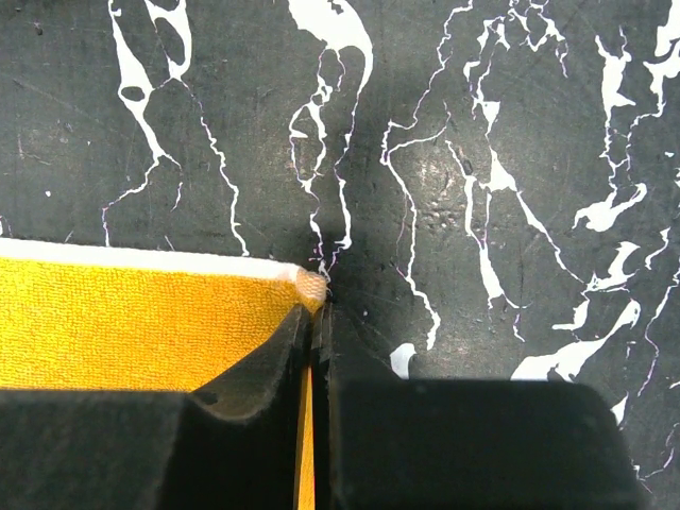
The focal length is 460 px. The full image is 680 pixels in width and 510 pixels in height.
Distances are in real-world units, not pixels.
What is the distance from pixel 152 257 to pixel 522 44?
0.431ft

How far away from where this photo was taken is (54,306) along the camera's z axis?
6.03 inches

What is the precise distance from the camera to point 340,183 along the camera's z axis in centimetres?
14.4

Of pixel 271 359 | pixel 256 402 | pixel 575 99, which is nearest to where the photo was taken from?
pixel 256 402

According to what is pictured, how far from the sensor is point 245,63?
0.455ft

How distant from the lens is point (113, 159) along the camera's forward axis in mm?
146

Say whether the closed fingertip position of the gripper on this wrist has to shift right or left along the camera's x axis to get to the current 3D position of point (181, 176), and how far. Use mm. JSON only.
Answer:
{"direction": "left", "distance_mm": 42}

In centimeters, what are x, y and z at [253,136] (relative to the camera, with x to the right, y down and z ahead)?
(-2.7, -3.7, 14.3)

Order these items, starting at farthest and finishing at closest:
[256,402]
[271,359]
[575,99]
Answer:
[575,99]
[271,359]
[256,402]

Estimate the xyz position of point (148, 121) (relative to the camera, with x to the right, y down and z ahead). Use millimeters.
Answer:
(-60, -41, 143)

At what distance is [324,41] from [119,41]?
0.205ft

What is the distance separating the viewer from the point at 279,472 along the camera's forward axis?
8.1 cm

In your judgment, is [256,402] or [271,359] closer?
[256,402]

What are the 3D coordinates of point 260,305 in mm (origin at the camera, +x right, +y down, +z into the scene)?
(-26, 17, 151)

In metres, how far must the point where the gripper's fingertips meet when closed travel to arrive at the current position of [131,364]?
0.07

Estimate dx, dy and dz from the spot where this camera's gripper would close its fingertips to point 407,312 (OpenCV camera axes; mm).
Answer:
(30, 0, 2)

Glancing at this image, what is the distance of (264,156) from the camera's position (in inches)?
5.66

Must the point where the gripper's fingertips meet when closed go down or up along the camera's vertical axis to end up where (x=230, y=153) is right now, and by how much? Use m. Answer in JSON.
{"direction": "up", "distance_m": 0.050}

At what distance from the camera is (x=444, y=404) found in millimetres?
33

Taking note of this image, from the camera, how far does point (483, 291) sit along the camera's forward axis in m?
0.15

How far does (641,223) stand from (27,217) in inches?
7.76

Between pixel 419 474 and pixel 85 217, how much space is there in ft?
0.50

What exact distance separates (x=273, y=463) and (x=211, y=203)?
0.311ft

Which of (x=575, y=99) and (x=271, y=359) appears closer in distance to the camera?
(x=271, y=359)

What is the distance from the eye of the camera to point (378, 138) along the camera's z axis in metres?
0.14

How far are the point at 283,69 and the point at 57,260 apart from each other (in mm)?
96
